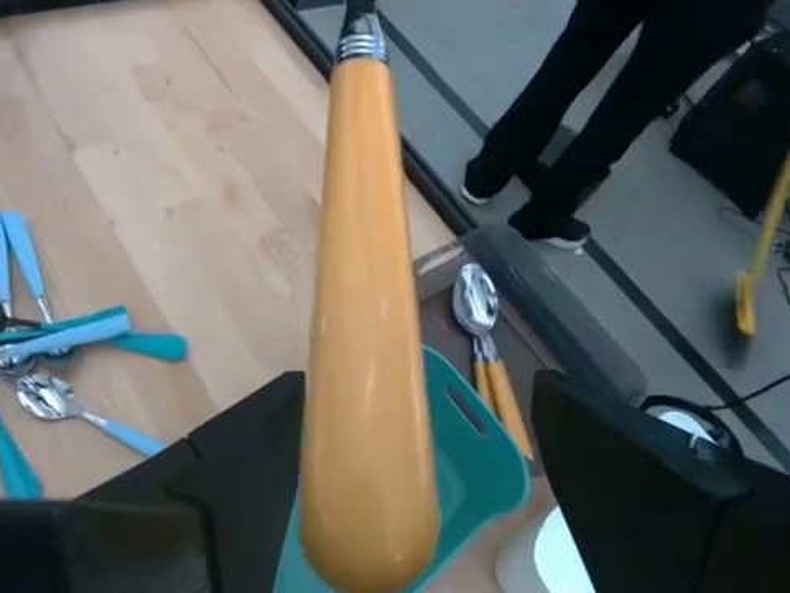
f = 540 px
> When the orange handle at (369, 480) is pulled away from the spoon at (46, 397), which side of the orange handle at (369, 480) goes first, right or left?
right
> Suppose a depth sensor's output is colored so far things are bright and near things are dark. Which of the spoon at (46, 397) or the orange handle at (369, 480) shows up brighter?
the spoon
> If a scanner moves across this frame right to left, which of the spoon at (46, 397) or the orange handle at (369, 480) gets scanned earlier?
the orange handle
